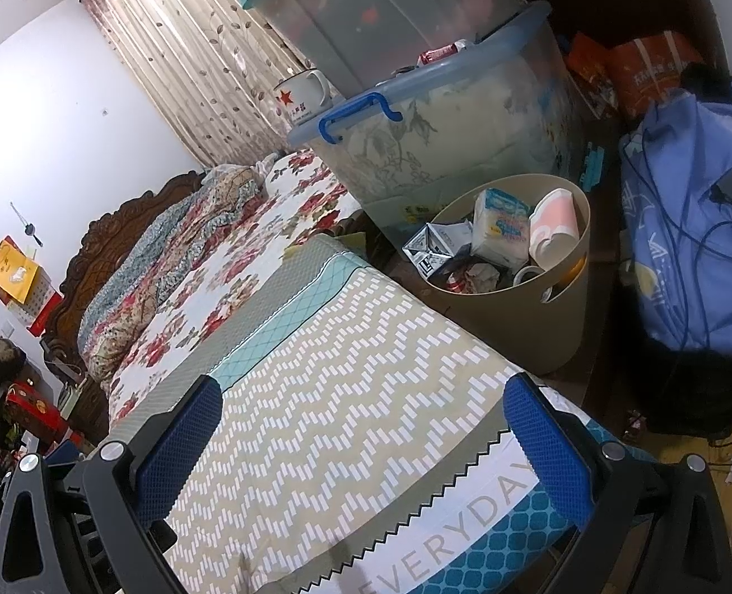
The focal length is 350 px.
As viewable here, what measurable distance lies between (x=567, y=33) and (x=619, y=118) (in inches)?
13.47

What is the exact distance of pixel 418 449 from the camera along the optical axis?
0.227 m

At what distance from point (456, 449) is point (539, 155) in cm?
44.2

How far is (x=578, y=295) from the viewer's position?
329 mm

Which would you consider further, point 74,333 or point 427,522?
point 74,333

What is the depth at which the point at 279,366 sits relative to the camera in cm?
40.3

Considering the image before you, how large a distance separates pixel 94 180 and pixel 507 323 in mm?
2709

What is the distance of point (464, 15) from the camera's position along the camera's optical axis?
35.1 centimetres

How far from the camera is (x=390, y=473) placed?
0.224m

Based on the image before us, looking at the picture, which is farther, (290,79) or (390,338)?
(290,79)

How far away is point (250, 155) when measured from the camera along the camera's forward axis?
191.8 centimetres

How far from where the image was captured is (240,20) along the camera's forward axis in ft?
3.565

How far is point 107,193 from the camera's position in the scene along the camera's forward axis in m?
1.887

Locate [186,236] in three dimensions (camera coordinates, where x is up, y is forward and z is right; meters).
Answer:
(0.317, 1.635, -0.954)

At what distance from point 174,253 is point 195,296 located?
0.630m

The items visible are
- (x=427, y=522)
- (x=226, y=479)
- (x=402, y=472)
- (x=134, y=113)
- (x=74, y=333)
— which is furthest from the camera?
(x=134, y=113)

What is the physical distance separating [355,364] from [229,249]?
1162 mm

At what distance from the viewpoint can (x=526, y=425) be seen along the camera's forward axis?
0.091 metres

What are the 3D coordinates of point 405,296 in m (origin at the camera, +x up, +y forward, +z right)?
(0.000, 0.349, 0.040)

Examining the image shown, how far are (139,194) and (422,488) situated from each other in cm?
266.2

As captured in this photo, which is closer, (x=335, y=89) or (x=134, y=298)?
(x=335, y=89)

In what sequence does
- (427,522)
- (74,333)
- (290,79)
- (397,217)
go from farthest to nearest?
(74,333) > (397,217) > (290,79) > (427,522)

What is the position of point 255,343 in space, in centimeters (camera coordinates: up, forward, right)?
(-6.8, 48.0, -16.0)
